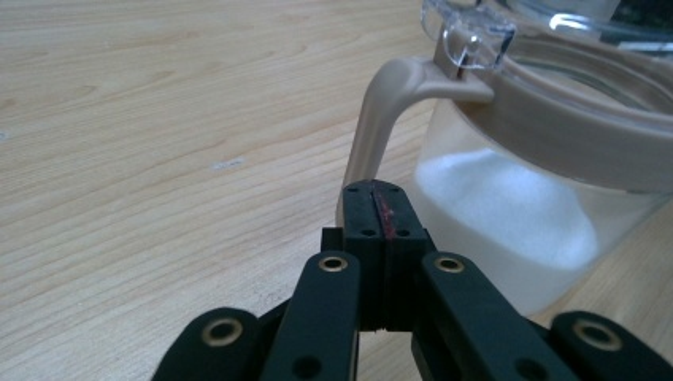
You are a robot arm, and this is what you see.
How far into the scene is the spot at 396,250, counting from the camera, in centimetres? 8.0
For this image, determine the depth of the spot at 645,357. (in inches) 2.0
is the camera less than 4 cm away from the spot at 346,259 No
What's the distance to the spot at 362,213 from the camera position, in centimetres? 9.3
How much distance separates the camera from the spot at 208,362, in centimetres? 5.1
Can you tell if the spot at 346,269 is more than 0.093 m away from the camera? No
